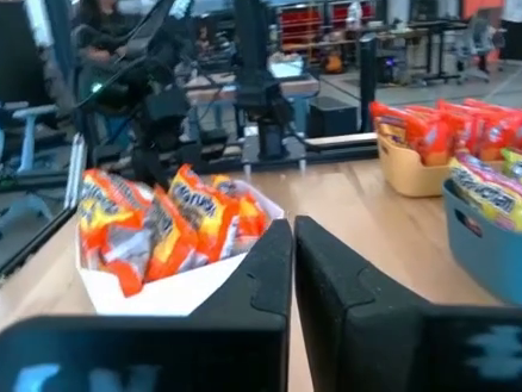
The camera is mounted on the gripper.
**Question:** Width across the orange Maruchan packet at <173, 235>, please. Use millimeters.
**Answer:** I'd put it at 39 millimeters.

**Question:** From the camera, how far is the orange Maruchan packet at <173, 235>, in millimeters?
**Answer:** It's about 349 millimeters away.

